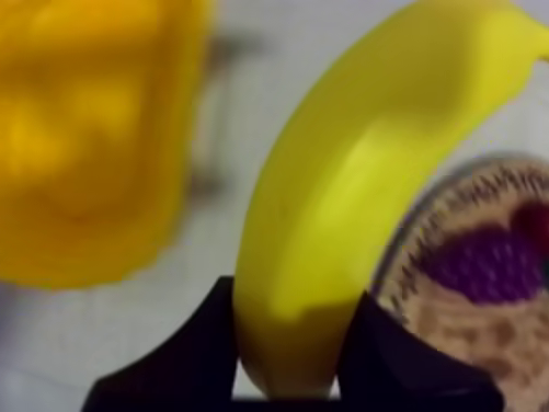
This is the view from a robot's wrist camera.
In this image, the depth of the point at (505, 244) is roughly 332 mm.
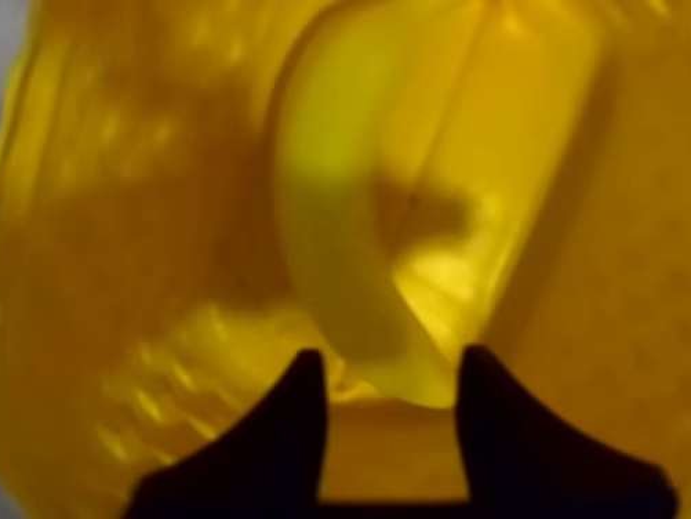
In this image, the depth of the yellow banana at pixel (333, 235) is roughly 181 mm.
